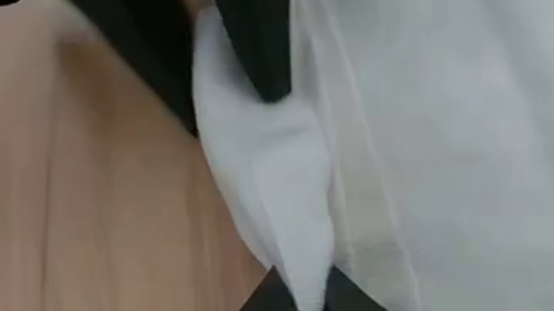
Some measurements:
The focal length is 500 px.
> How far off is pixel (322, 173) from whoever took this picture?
12.0 cm
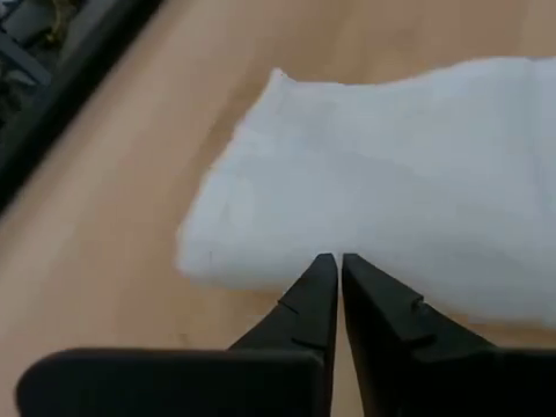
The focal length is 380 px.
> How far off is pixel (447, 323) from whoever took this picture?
6.3 cm
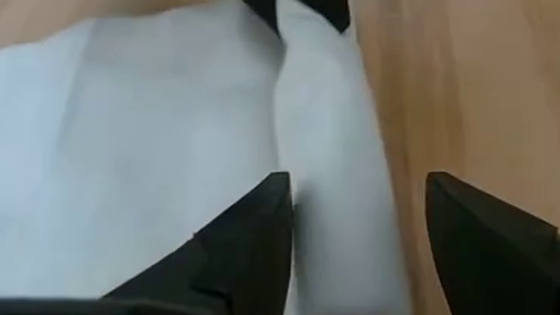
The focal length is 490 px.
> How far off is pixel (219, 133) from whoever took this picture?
15.7 cm
